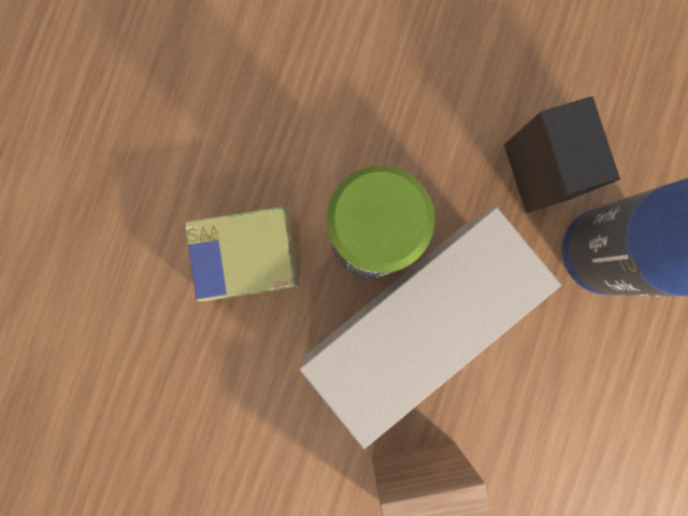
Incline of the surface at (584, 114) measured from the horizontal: 0°
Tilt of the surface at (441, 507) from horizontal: 0°
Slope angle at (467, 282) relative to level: 0°
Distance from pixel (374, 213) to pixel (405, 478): 7 inches
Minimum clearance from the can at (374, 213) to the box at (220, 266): 1 inch
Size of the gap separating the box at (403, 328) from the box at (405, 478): 1 inch
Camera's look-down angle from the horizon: 87°
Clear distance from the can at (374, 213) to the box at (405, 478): 5 inches
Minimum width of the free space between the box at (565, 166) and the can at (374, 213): 3 inches
